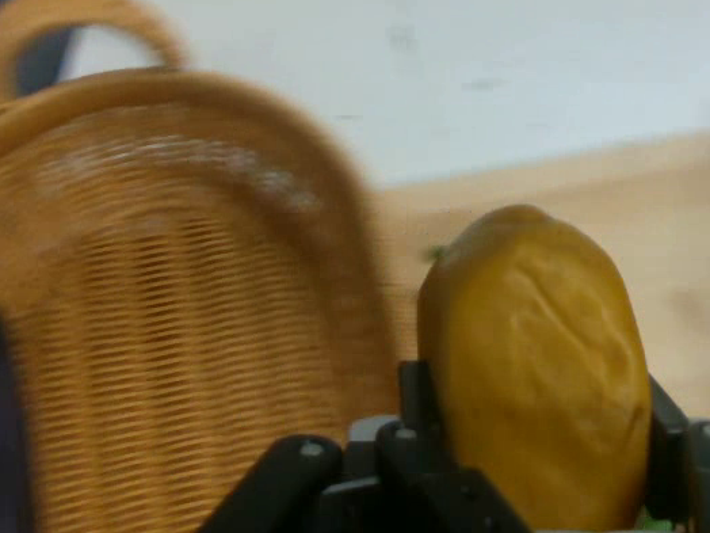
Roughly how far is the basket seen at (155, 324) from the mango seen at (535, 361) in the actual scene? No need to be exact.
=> 33cm
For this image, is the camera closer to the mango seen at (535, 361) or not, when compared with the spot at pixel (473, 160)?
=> yes
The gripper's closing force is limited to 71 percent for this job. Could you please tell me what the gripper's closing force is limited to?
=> The closing force is limited to 71 percent.
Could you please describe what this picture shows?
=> A gripper is holding a rounded, fruit-like object beside a woven basket with a handle, above a pale surface.
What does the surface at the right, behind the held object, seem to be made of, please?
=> Light wood
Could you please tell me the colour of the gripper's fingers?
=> Mostly black
